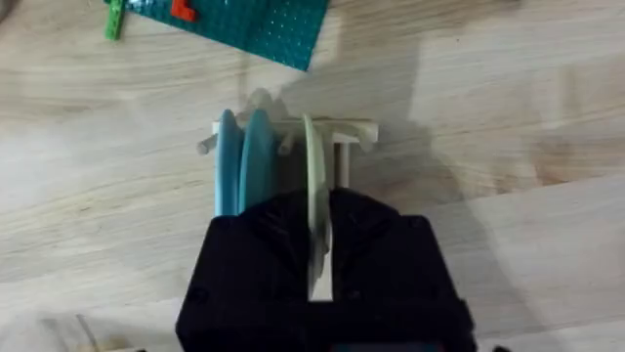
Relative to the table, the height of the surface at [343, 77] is 0.0 centimetres.
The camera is 28.3 centimetres above the table.
